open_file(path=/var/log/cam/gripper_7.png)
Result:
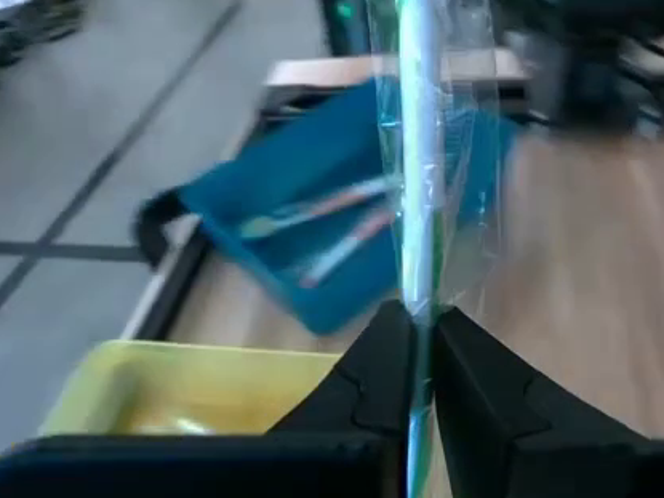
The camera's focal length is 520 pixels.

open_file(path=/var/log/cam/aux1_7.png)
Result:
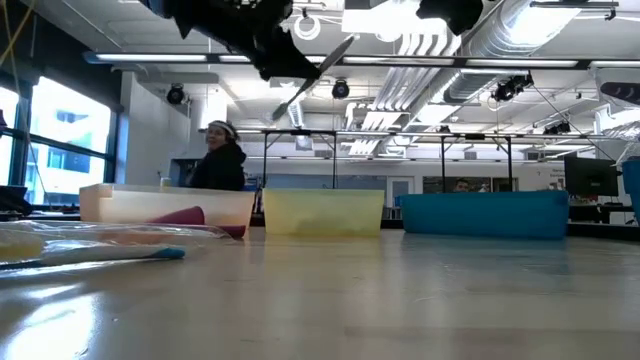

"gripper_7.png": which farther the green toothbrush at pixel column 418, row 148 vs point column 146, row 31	point column 146, row 31
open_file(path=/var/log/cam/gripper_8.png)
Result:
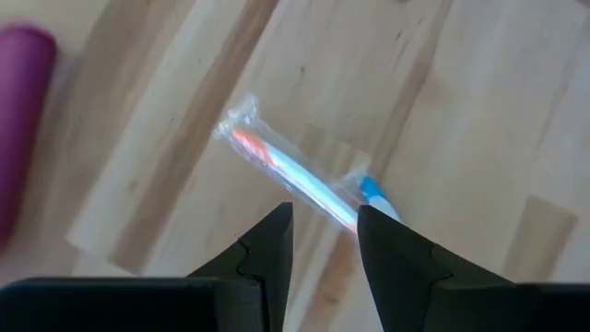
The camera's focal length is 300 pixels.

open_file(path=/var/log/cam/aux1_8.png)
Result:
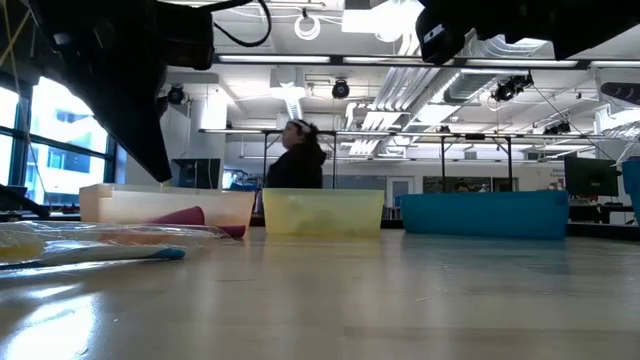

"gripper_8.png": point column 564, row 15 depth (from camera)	0.2 metres
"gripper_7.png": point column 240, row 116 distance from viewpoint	2.4 metres
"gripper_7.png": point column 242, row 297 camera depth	0.5 metres
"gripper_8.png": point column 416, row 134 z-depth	0.2 metres
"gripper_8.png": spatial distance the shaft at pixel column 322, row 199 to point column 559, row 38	0.2 metres
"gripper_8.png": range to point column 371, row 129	0.2 metres
